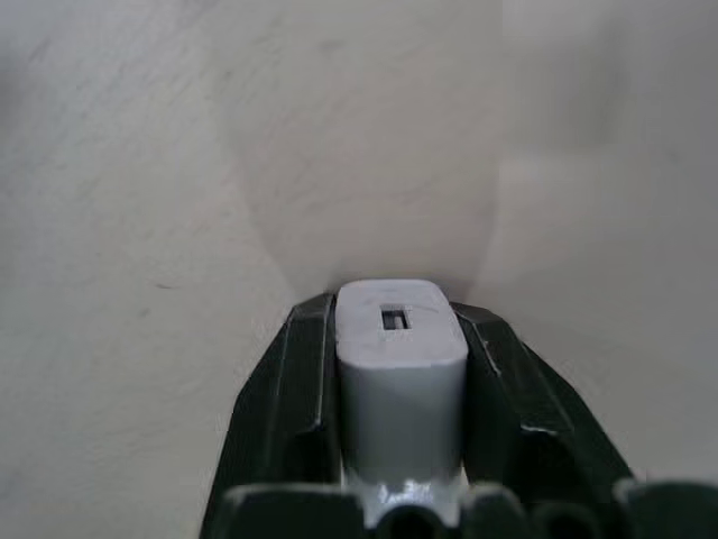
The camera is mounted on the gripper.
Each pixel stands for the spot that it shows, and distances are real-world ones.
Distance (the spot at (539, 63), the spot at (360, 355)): 6.2 cm
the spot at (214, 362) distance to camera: 10.8 cm
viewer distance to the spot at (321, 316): 8.1 cm
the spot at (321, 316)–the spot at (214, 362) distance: 4.2 cm
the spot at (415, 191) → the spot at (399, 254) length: 1.4 cm
